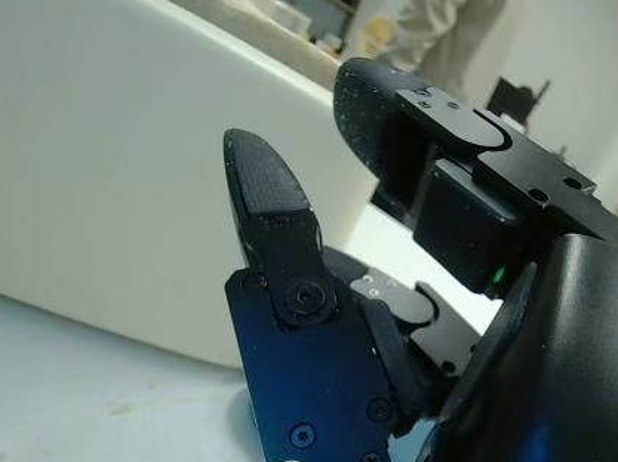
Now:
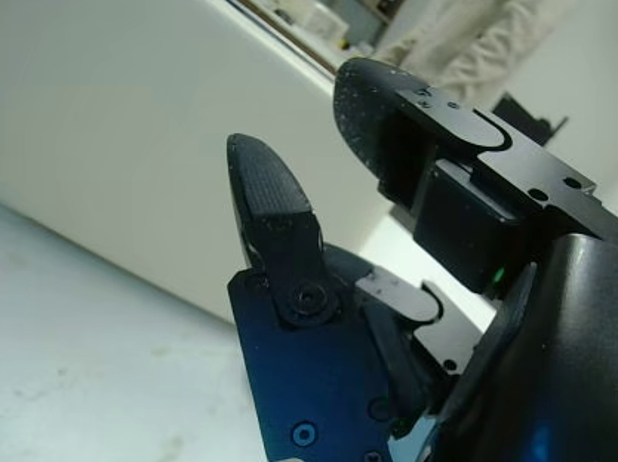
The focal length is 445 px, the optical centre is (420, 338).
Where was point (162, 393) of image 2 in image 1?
[126, 461]
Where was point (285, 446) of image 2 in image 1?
on the gripper
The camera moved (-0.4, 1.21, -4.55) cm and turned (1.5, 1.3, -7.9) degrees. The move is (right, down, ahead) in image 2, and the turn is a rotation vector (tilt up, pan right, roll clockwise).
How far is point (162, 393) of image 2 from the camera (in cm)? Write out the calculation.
Same point in image 1: (126, 461)
Lens distortion: small
With the camera's turn undone = (126, 461) rotated by (-1.5, -1.3, 7.9) degrees = (94, 432)
Shift in x = 94 − 162 = -68 px
Pixels from centre = 94 − 420 = -326 px
Depth = (focal length × move right − pixels from centre × move ahead) / shift = (445 × (-0.4) − (-326) × (-4.55)) / (-68) = (-178 − 1483.3) / (-68) = -1661.3 / (-68) = 24.4 cm
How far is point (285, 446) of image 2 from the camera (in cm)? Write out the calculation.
Same point in image 1: it moves with the camera, so can't triangulate
Depth by eye ≈ 7.6 cm
